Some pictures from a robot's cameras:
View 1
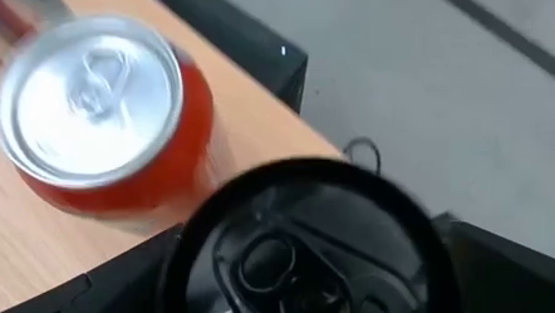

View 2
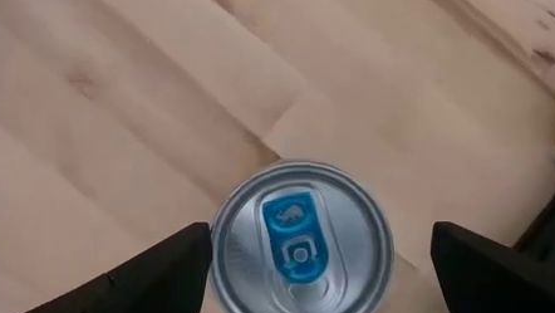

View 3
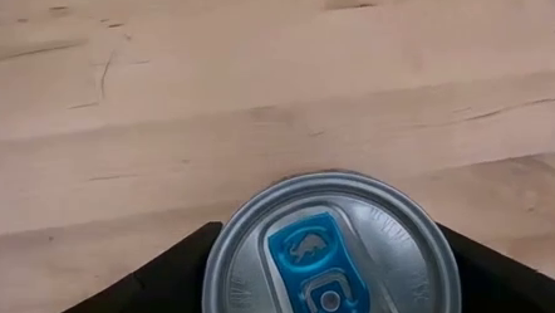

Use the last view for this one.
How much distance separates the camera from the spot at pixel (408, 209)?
0.08 metres
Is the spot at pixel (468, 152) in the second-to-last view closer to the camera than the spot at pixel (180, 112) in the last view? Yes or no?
no
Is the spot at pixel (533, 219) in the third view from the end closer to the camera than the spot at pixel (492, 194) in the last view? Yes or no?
no
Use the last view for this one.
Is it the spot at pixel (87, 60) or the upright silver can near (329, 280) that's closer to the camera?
the upright silver can near (329, 280)
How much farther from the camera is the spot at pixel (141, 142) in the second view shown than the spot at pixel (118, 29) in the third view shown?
0.04 metres
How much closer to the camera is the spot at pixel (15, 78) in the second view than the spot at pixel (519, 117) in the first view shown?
1.08 metres
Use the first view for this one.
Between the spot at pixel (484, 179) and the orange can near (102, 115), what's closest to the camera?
the orange can near (102, 115)
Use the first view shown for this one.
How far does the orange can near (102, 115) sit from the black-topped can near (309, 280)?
0.08 metres
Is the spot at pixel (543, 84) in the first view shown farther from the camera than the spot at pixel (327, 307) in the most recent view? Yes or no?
yes
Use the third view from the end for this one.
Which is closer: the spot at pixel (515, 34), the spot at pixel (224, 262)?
the spot at pixel (224, 262)
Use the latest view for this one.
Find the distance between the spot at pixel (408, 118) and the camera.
0.22 metres
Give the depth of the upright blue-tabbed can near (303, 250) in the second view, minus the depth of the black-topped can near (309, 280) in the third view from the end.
0.03 metres
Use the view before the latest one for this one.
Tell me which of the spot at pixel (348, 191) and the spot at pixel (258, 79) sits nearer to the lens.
the spot at pixel (348, 191)
